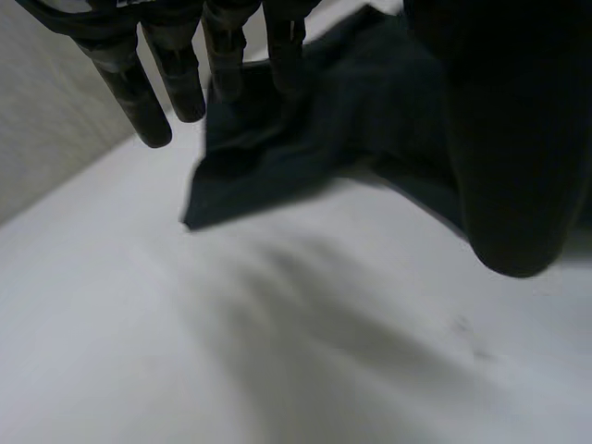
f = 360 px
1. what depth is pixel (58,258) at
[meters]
0.40 meters.
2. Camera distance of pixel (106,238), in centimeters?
39 centimeters.
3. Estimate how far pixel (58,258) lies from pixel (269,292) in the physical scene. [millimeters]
288 millimeters.
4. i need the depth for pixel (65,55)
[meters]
0.58 meters.
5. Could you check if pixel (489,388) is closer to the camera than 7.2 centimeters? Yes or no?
No.
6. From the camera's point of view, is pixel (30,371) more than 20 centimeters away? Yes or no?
Yes.
